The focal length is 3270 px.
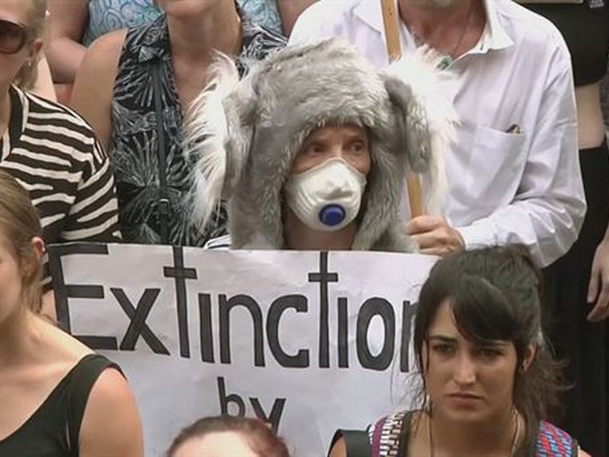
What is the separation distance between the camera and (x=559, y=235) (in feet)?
26.3

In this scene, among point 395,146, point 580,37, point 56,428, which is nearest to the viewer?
point 56,428

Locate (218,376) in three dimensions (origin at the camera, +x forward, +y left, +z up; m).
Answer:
(7.23, 0.19, -0.33)

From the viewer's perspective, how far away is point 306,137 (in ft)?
22.9

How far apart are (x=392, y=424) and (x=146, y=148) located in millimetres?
2040

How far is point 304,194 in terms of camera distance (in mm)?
6942

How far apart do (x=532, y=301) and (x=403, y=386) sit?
34.6 inches

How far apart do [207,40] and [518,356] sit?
2.36 m

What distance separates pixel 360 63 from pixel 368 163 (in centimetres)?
24

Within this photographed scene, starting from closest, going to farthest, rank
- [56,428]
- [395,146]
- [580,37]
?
[56,428], [395,146], [580,37]

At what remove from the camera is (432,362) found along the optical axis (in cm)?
612

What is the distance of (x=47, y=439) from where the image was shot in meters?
6.04

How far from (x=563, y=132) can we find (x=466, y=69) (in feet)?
0.94

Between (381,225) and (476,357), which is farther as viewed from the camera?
(381,225)

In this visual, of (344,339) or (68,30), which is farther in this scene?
(68,30)

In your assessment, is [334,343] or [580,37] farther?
[580,37]

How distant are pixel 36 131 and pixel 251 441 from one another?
2.62 meters

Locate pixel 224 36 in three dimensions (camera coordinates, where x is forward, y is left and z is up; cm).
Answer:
(835, 20, 49)

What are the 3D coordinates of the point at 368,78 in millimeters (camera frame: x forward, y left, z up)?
(7095, -140, 325)

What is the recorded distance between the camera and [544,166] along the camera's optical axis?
8051 millimetres

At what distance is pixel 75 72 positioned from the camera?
9.21 metres

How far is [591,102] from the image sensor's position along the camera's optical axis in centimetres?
891

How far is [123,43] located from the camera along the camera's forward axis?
8.42 metres
